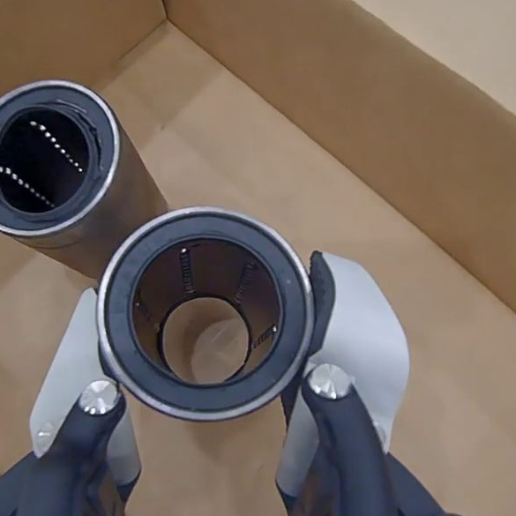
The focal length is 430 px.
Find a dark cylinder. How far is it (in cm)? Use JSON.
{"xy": [51, 167], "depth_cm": 14.5}
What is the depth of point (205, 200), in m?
0.19
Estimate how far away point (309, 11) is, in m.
0.14
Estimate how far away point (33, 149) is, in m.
0.14
